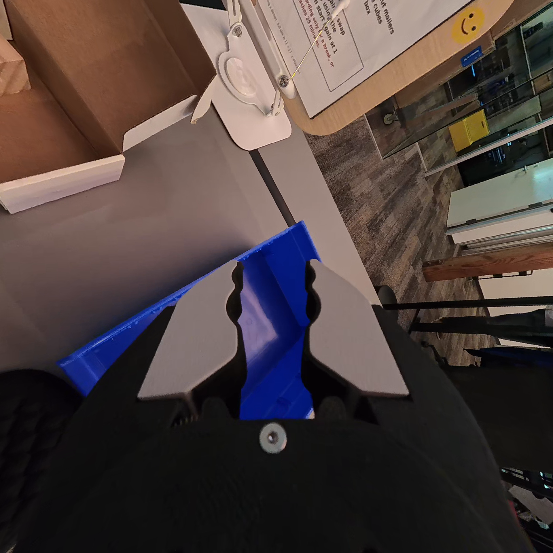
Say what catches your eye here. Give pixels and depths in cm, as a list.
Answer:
- open mailer box [75,104]: 23.4 cm
- grey worktop [149,254]: 29.1 cm

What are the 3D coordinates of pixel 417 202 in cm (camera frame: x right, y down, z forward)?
(176.9, -93.6, 291.8)

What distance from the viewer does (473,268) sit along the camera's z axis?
7.792 feet

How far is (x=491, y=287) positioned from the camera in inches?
162.52

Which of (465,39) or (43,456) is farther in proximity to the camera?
(465,39)

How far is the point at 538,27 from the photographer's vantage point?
11.635 ft

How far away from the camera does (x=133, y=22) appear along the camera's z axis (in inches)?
8.79

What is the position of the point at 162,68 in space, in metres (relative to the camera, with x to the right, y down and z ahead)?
(-0.116, -0.211, 0.235)

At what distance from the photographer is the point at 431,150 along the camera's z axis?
357.4cm

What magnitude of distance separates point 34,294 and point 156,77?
24.6cm

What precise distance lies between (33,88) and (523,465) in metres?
1.695

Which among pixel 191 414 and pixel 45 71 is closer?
pixel 191 414

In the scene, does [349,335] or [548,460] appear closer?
[349,335]

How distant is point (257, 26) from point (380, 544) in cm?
39.2

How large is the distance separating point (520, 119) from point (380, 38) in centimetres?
555.3

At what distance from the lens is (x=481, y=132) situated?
12.764ft

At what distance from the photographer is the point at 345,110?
0.286 m

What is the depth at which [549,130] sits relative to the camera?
3.641 meters
